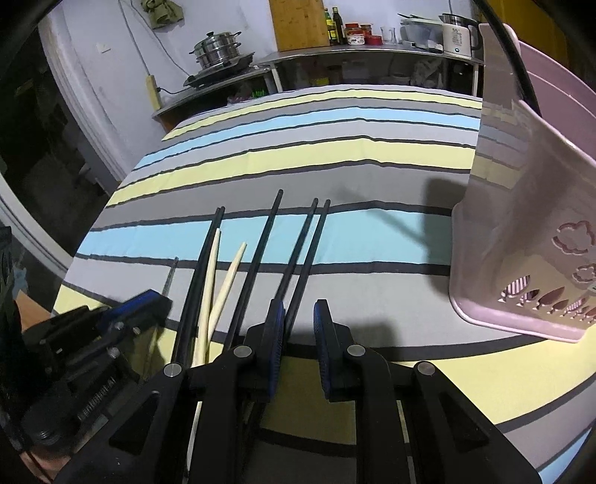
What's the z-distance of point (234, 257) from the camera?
roughly 16.6cm
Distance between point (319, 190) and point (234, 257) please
roughly 8.7cm
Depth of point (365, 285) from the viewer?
roughly 12.9cm
